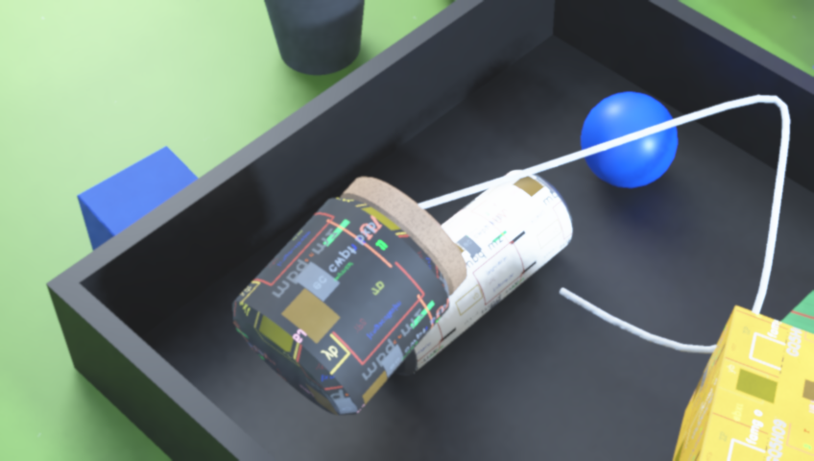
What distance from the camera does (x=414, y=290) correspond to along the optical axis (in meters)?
0.711

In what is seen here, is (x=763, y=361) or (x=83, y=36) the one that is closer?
(x=763, y=361)

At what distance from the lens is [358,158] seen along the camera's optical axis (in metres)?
0.903

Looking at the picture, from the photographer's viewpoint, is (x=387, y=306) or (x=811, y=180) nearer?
(x=387, y=306)

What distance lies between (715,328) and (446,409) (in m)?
0.159

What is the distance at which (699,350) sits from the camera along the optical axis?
771mm

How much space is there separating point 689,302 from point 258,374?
0.246 m

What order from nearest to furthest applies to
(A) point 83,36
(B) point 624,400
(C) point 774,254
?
1. (B) point 624,400
2. (C) point 774,254
3. (A) point 83,36

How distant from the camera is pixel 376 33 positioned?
1005 millimetres

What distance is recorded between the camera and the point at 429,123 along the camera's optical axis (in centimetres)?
94.1

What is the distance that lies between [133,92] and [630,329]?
38.0cm

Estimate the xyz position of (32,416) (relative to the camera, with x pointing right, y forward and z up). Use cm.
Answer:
(-20.4, 80.9, -10.1)

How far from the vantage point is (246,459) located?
69.9 cm

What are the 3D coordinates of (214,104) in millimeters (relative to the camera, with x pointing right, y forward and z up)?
(-125, 965, 82)

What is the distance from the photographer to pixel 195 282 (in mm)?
848

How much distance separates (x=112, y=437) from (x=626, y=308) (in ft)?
0.961

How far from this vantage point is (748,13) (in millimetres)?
1007
